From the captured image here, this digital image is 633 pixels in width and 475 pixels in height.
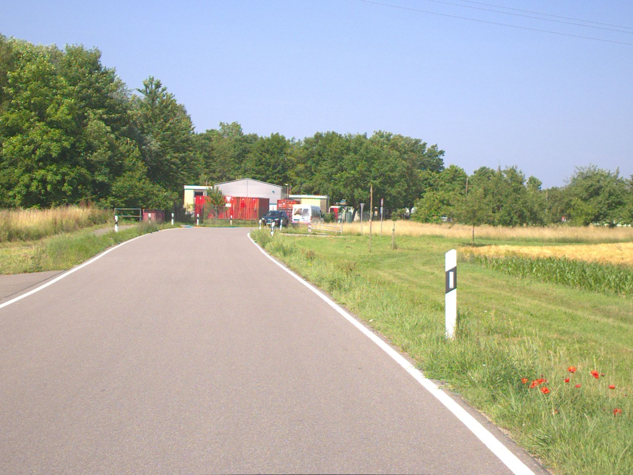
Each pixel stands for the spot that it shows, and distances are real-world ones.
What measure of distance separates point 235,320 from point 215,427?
31.5ft

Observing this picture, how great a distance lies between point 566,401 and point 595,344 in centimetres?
1502

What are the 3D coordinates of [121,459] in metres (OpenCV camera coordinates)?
(-1.23, 1.39, 8.54)

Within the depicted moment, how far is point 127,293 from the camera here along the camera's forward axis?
81.6 ft

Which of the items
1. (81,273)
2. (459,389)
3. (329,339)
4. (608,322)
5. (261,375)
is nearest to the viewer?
(459,389)

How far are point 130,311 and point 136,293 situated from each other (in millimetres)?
4131

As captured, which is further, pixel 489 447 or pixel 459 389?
pixel 459 389

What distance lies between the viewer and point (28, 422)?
392 inches

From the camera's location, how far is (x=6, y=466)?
8315 millimetres

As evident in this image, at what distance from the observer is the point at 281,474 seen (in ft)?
26.3

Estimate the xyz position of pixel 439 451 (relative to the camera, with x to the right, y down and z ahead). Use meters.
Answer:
(0.80, 1.38, 8.79)

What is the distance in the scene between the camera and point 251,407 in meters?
10.8

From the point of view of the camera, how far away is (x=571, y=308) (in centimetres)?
3295

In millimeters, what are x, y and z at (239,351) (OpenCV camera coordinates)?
(-851, 1263, 15080)

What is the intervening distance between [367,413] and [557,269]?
41.6 metres

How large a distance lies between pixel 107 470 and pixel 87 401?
2928 mm

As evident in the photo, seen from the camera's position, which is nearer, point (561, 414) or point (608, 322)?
point (561, 414)

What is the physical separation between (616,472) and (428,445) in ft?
6.08

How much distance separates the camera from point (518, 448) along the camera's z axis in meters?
8.99

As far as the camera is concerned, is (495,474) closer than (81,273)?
Yes

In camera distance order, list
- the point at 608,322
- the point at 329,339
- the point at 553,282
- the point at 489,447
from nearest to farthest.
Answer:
1. the point at 489,447
2. the point at 329,339
3. the point at 608,322
4. the point at 553,282

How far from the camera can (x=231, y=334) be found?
1723 centimetres

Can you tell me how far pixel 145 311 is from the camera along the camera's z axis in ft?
68.1
